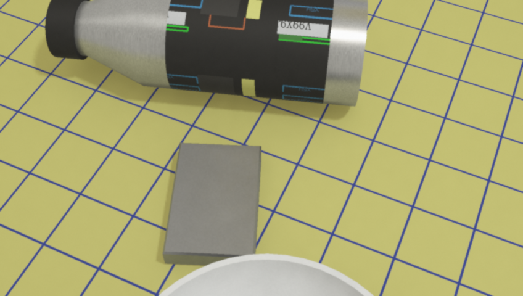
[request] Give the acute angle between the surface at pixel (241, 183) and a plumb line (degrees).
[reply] 90
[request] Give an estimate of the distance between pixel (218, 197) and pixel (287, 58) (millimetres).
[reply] 67
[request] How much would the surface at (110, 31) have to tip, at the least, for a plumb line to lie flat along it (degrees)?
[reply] 41
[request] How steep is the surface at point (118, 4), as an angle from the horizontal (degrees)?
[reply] 24
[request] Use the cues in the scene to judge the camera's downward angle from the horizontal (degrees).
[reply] 54
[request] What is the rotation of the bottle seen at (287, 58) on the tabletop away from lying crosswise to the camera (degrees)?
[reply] 7
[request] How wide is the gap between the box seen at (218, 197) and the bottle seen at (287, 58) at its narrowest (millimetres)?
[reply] 25
